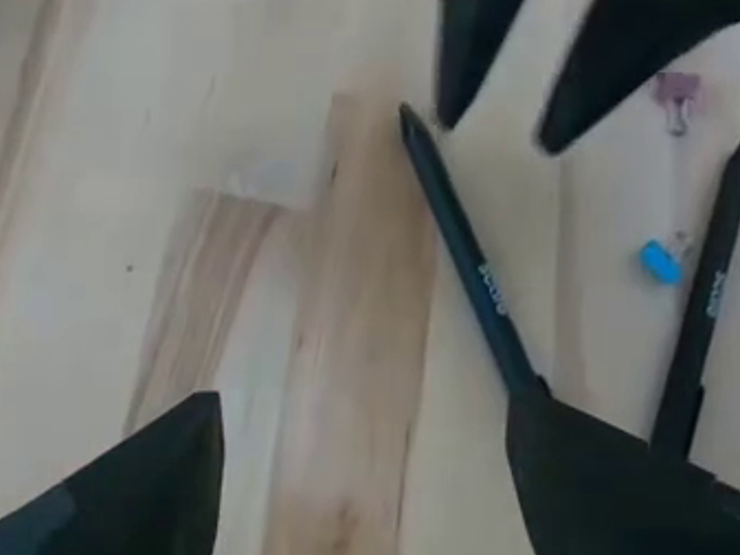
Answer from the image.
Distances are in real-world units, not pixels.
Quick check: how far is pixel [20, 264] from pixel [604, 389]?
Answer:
~192 millimetres
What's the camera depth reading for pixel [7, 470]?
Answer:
~186 millimetres
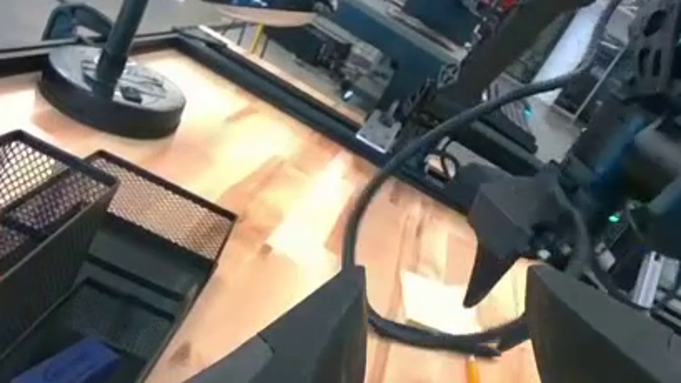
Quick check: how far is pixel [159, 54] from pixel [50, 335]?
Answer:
~504 millimetres
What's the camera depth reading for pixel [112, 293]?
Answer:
~329 millimetres
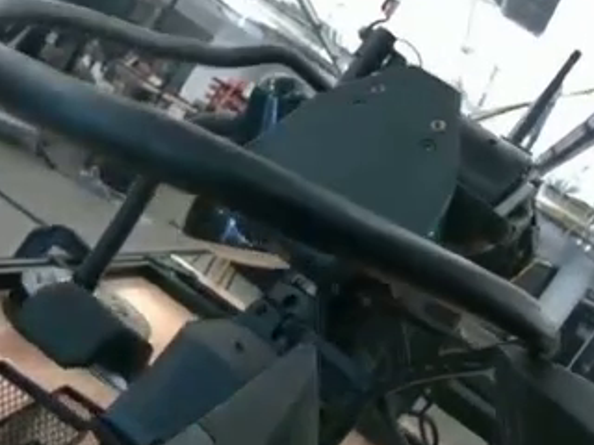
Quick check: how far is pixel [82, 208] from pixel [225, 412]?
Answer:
~3671 millimetres
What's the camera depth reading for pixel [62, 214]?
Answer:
~3264 millimetres
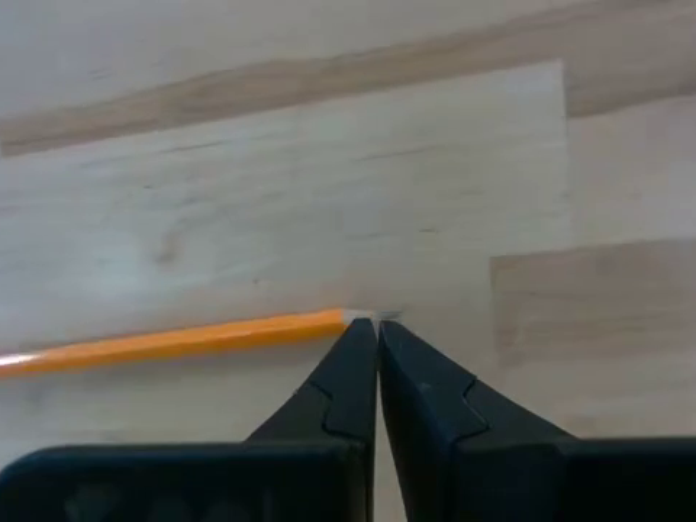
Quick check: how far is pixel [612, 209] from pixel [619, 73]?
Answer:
~30 millimetres
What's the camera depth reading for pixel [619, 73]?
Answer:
~105 millimetres
